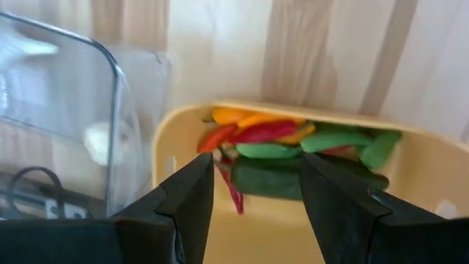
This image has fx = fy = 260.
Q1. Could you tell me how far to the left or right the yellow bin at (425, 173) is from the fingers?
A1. 5.2 in to the right

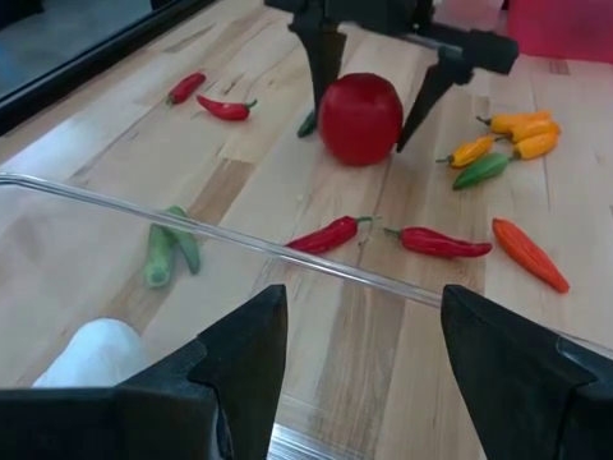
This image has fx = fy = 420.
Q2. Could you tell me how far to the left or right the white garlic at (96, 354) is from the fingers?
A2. 3.7 in to the left

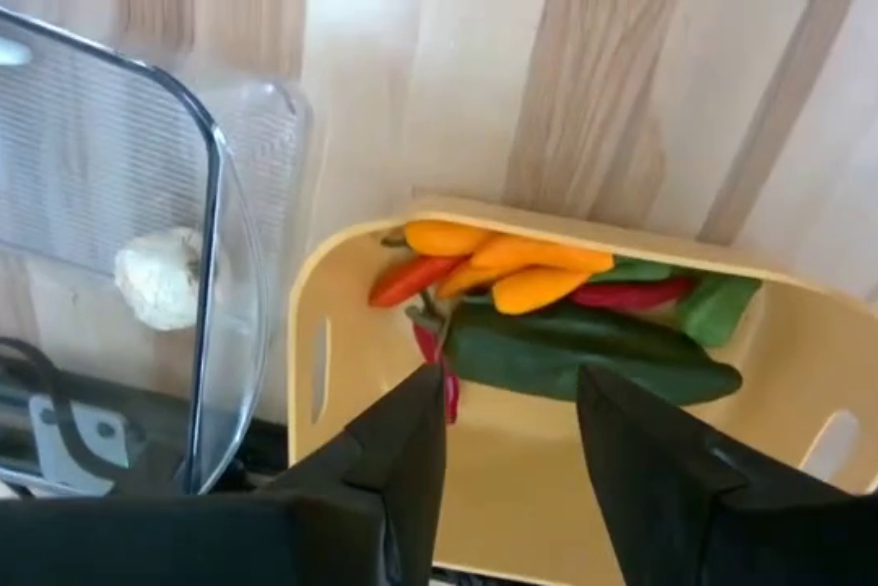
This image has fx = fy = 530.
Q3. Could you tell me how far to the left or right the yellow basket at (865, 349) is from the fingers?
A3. 4.9 in to the right

